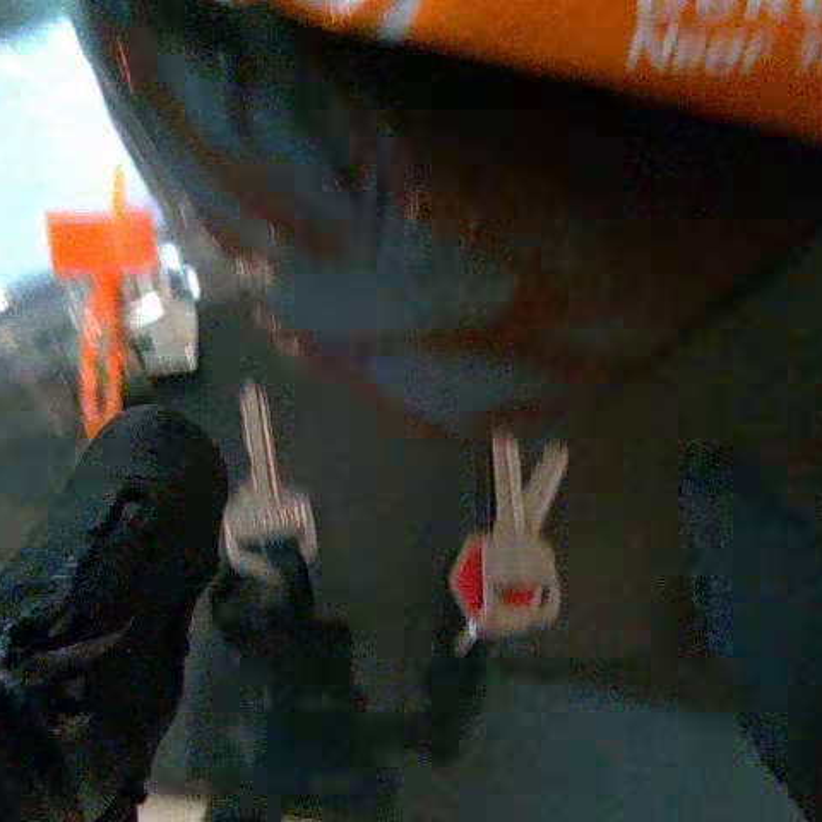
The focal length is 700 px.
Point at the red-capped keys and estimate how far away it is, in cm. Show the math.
Pixel: (507, 557)
Edge pixels: (502, 636), (513, 434)
Size in pixels = √((513 - 502)² + (636 - 434)²) = 202 px
True size ≈ 5.2 cm
Distance from the camera = focal length · true size / size in pixels = 700 · 5.2 / 202 = 18.0 cm
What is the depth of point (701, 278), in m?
0.217
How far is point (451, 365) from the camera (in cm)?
19.4
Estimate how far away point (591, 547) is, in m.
0.183
